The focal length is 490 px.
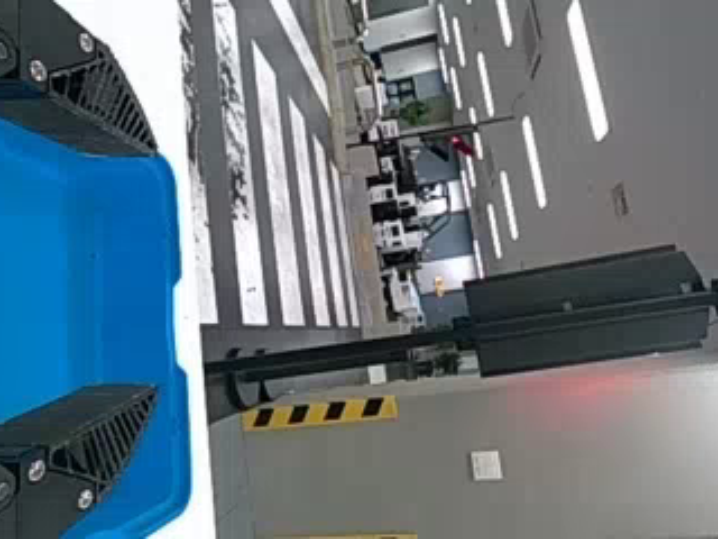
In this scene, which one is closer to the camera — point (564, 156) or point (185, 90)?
point (185, 90)

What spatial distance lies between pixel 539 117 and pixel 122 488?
21.304ft

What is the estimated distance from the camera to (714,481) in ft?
7.023

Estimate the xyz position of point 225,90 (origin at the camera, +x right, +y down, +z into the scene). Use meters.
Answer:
(-0.845, -1.127, 3.010)

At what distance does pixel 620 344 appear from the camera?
1670 mm

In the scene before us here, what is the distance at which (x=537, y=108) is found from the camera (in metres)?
6.074

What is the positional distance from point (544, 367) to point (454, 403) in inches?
28.35

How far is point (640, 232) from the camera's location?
13.125ft

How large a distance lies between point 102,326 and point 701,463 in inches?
99.65

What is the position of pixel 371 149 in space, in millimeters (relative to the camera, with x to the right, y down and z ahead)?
(169, -1787, 7270)

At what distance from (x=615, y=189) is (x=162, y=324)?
459.3cm

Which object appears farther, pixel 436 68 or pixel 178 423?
pixel 436 68

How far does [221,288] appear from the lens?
2511 millimetres

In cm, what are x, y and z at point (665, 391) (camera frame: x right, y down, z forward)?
(134.0, 53.8, 222.4)

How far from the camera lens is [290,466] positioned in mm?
2425

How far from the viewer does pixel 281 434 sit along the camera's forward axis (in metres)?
2.459

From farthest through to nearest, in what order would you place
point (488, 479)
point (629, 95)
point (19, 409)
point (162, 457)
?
point (629, 95), point (488, 479), point (162, 457), point (19, 409)

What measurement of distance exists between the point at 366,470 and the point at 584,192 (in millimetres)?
3893

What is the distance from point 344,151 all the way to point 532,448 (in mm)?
5687

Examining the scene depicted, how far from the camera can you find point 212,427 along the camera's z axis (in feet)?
7.071

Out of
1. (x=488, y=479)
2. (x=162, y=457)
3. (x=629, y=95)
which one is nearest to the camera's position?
(x=162, y=457)

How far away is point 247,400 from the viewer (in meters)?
2.538

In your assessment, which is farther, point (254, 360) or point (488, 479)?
point (488, 479)
